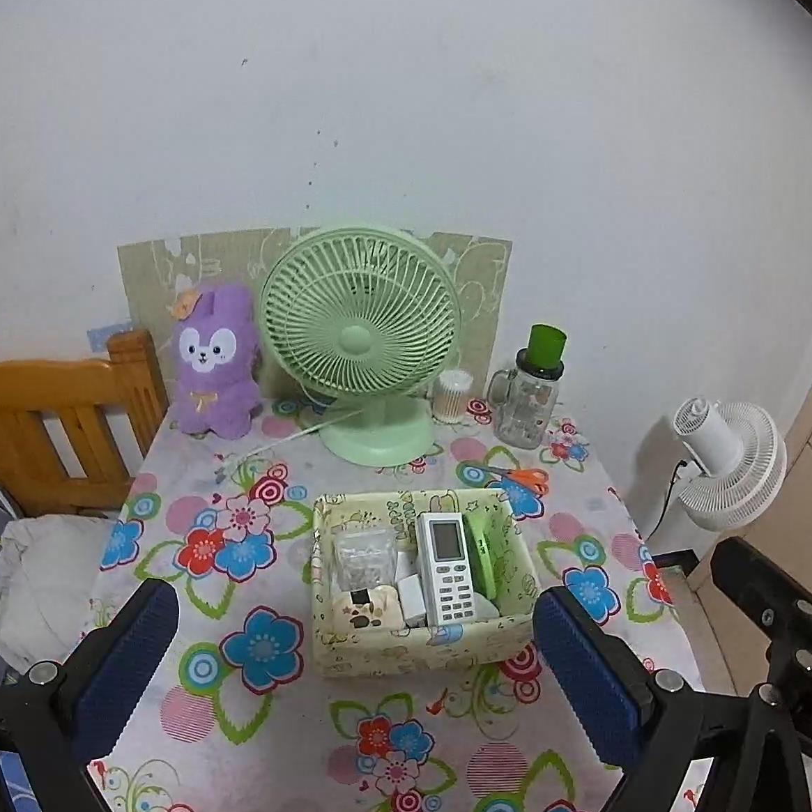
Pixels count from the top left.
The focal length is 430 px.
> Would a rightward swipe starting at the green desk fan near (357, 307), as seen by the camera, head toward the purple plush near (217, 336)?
no
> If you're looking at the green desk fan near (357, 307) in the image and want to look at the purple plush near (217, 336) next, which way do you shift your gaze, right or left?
left
